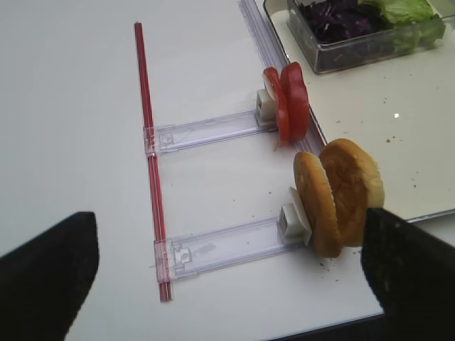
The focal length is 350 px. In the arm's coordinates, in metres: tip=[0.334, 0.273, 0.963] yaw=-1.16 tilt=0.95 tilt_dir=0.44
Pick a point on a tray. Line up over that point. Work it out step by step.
Tray: at (370, 134)
Going straight down, the gripper lands at: (236, 322)
Offset right in the image ~ 0.152 m
Offset up in the image ~ 0.186 m
Image right, in the arm's axes = (cos(yaw), sin(yaw)) = (cos(-1.16), sin(-1.16)) = (0.399, -0.917)
Image up, in the arm's axes = (-sin(yaw), cos(yaw)) = (0.917, 0.399)
Move = offset right * image right + offset up * image up = 0.152 * (0.399, -0.917) + 0.186 * (0.917, 0.399) = (0.231, -0.065) m
New position = tip + move = (0.334, 0.273) + (0.231, -0.065) = (0.565, 0.208) m
Length of the move = sqrt(0.231**2 + (-0.065)**2) = 0.240 m
Lined up before moving (within 0.02 m)? 0.240 >= 0.02, so no
